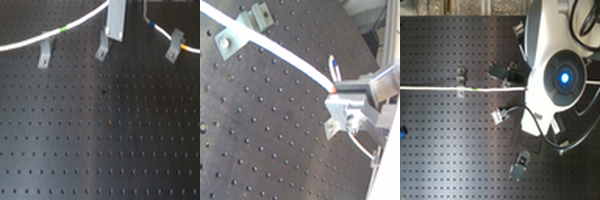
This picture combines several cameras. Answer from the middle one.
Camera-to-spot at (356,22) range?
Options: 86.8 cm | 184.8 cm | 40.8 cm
86.8 cm
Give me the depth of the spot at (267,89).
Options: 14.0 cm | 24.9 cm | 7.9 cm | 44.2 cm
24.9 cm
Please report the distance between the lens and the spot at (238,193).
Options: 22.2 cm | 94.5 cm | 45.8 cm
22.2 cm
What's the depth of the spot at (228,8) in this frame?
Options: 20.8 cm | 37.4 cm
20.8 cm
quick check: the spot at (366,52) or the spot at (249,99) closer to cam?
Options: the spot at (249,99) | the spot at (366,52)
the spot at (249,99)
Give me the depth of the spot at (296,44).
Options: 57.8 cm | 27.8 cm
27.8 cm
